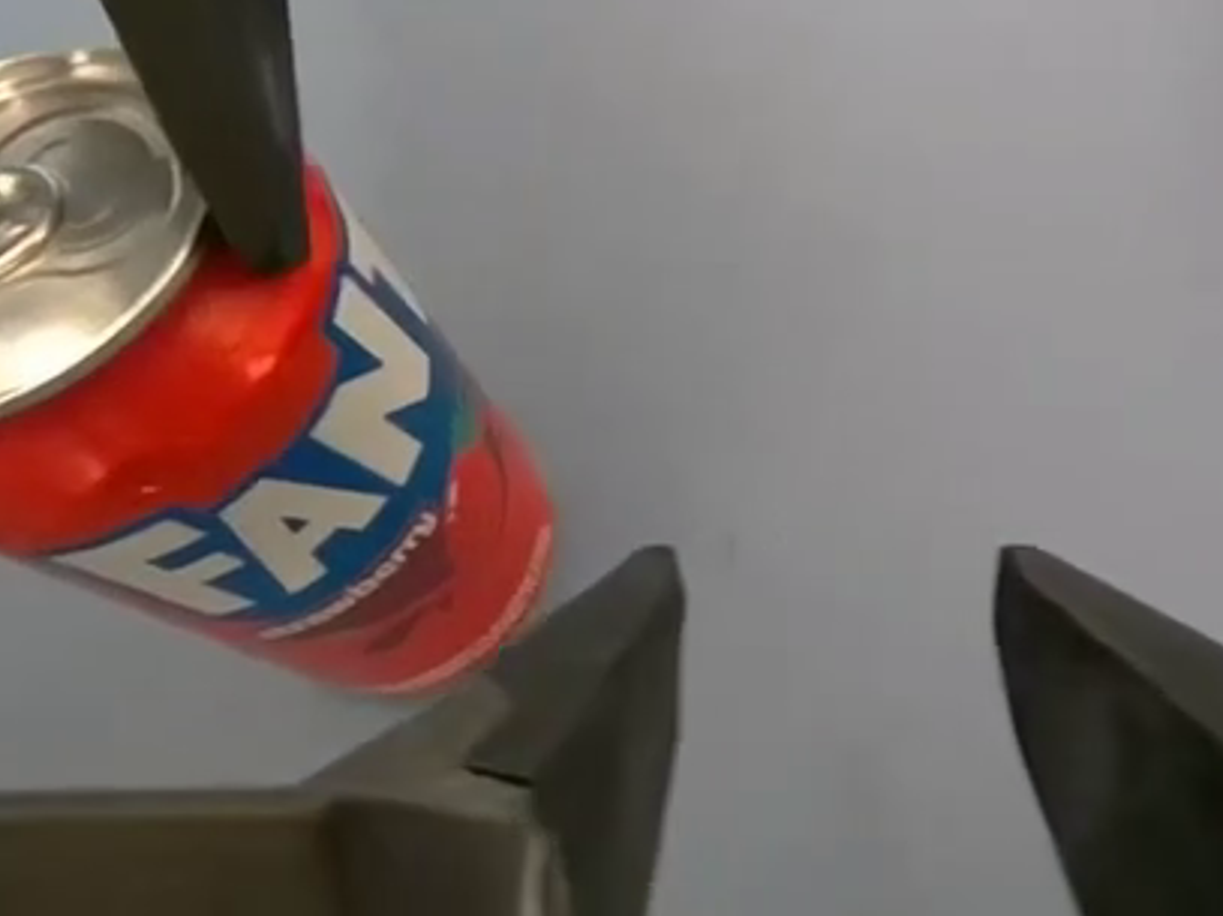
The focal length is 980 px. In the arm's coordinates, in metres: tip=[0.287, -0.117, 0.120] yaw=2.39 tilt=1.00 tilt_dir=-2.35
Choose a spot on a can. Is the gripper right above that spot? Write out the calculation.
Can: at (208, 433)
Going straight down, the gripper lands at: (783, 835)
Offset right in the picture: about -0.070 m
Offset up in the picture: about 0.012 m
Picture right, in the arm's axes = (cos(yaw), sin(yaw)) = (cos(2.39), sin(2.39)) = (-0.731, 0.683)
Picture up, in the arm's axes = (-sin(yaw), cos(yaw)) = (-0.683, -0.731)
Move = offset right * picture right + offset up * picture up = -0.070 * (-0.731, 0.683) + 0.012 * (-0.683, -0.731) = (0.043, -0.057) m
Goal = tip + move = (0.287, -0.117) + (0.043, -0.057) = (0.330, -0.174) m
Distance to move = sqrt(0.043^2 + (-0.057)^2) = 0.071 m
Lined up (within 0.02 m)? 0.071 >= 0.02, so no
